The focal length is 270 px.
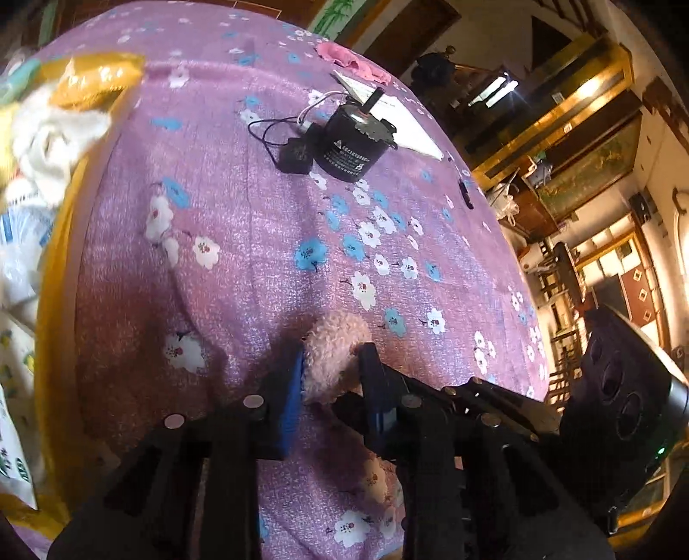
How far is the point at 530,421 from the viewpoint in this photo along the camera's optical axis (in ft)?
0.342

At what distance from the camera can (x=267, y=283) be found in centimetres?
14.7

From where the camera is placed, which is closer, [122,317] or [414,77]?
[122,317]

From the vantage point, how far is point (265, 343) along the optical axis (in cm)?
13.0

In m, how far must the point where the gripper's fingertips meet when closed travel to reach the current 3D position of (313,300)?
0.037

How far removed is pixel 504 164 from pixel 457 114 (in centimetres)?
107.4

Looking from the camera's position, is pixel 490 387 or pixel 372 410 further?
pixel 490 387

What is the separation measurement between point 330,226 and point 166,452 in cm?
17.0

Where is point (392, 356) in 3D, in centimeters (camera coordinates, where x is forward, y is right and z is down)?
(17.4, 4.2, 5.0)

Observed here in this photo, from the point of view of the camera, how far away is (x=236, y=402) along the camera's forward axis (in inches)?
3.03

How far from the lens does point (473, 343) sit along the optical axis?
231 mm

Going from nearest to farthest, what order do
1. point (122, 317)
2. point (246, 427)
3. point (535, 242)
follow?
point (246, 427)
point (122, 317)
point (535, 242)

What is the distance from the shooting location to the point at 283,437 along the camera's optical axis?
0.067 m

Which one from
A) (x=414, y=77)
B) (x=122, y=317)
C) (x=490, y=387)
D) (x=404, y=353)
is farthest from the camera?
(x=414, y=77)

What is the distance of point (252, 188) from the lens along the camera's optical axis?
16.8 centimetres

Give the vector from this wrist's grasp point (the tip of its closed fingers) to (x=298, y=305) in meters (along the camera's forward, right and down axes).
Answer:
(0.020, -0.019, -0.022)

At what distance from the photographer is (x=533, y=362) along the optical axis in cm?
30.7

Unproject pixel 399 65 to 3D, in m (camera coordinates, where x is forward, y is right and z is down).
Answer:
(3.112, 1.091, -3.514)

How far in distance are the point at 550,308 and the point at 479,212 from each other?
3.965 m

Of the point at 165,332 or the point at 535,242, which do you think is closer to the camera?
the point at 165,332

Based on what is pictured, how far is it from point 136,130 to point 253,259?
13.9cm

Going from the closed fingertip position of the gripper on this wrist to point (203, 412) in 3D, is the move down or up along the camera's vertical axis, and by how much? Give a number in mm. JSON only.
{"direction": "down", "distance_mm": 23}

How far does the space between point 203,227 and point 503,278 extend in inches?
15.94

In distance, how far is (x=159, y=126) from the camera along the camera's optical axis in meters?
0.143

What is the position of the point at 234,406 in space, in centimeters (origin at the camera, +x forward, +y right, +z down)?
(7.5, -3.1, 4.0)

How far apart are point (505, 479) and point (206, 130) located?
0.828ft

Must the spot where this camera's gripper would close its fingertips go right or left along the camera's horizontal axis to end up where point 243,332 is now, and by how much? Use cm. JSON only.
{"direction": "left", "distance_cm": 4.3}
